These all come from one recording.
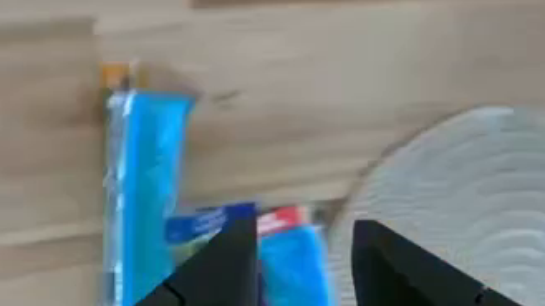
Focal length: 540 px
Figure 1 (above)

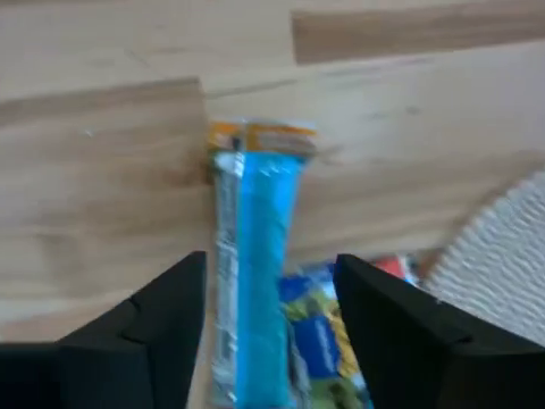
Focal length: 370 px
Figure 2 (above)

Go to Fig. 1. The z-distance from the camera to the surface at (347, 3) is 25 centimetres.
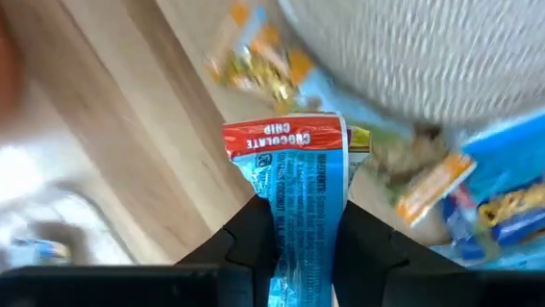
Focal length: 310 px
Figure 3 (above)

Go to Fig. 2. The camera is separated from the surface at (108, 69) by 14 centimetres.
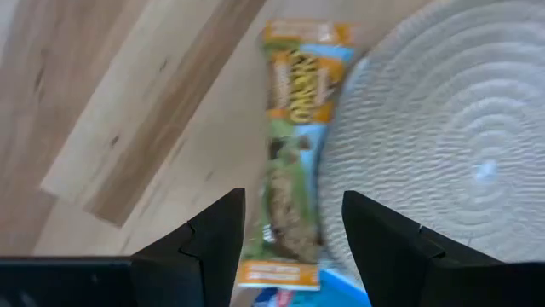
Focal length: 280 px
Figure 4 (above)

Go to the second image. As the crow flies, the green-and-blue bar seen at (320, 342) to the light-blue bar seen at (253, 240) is 5 centimetres.
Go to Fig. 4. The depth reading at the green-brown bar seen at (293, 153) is 13 centimetres.
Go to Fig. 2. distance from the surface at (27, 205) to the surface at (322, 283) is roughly 12 centimetres
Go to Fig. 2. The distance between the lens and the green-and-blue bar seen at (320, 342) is 16 centimetres.
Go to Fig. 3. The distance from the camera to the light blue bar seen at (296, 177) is 8 centimetres.
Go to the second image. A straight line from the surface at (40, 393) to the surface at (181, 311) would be 4 centimetres long.
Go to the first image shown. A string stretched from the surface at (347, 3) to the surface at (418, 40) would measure 4 centimetres.
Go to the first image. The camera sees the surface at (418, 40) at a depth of 26 centimetres.
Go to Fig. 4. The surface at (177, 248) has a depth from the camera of 6 centimetres.
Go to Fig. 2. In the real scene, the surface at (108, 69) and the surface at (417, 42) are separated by 13 centimetres, point to point.
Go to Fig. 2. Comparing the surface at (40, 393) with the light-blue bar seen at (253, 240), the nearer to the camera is the surface at (40, 393).
